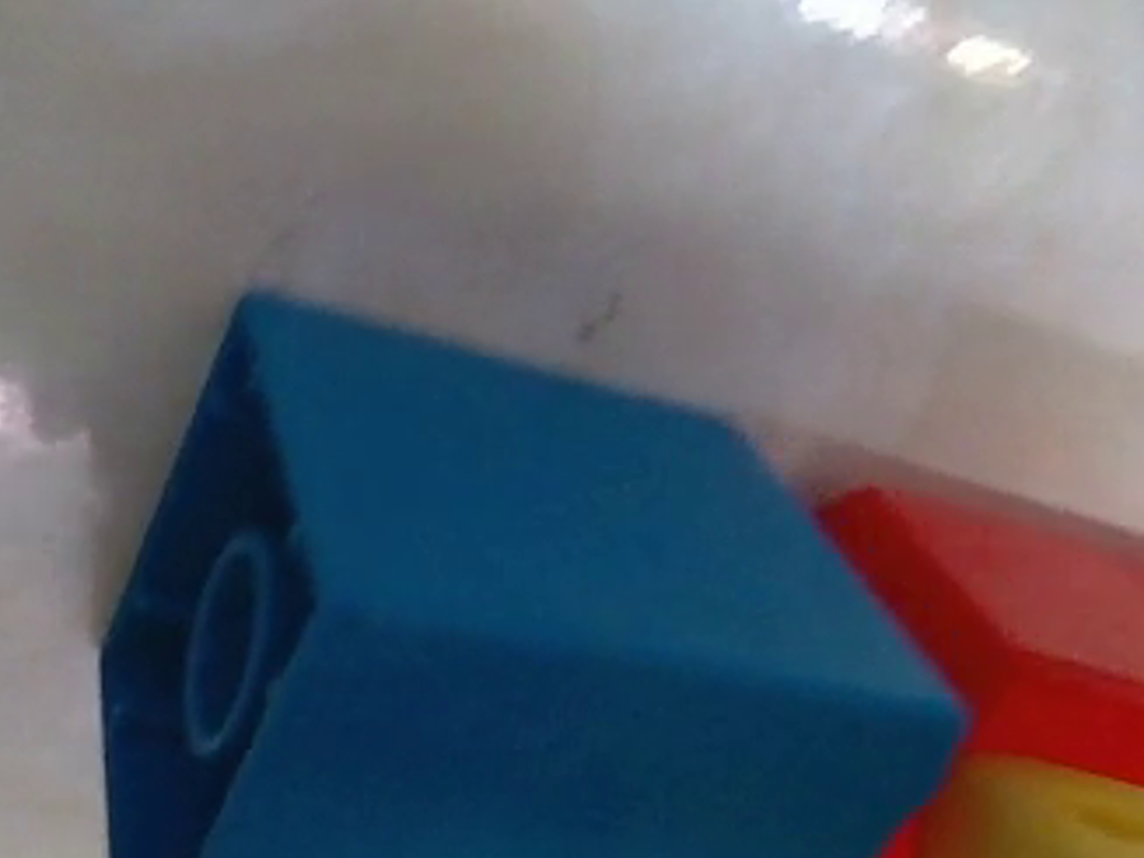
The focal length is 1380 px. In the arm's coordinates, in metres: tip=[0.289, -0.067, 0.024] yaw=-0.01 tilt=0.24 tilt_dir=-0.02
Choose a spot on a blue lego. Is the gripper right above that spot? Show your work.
Blue lego: pixel (498, 758)
Spot straight below the gripper: (380, 815)
Gap right in the image ≈ 0.001 m
Gap up in the image ≈ 0.023 m
Image right, in the arm's axes = (cos(yaw), sin(yaw)) = (cos(-0.01), sin(-0.01)) = (1.000, -0.010)
Image up, in the arm's axes = (-sin(yaw), cos(yaw)) = (0.010, 1.000)
Move = gap right × image right + gap up × image up = 0.001 × (1.000, -0.010) + 0.023 × (0.010, 1.000) = (0.001, 0.023) m
Goal = tip + move = (0.289, -0.067) + (0.001, 0.023) = (0.290, -0.044) m
Length of the move = √(0.001² + 0.023²) = 0.023 m
Lined up (within 0.02 m)? 0.023 ≥ 0.02, so no
